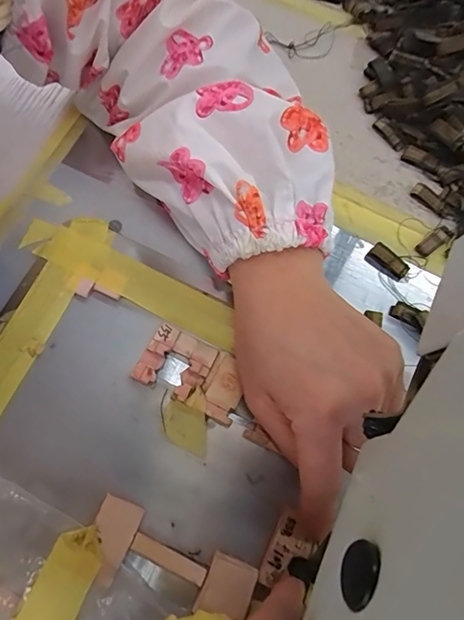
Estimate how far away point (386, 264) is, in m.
0.249
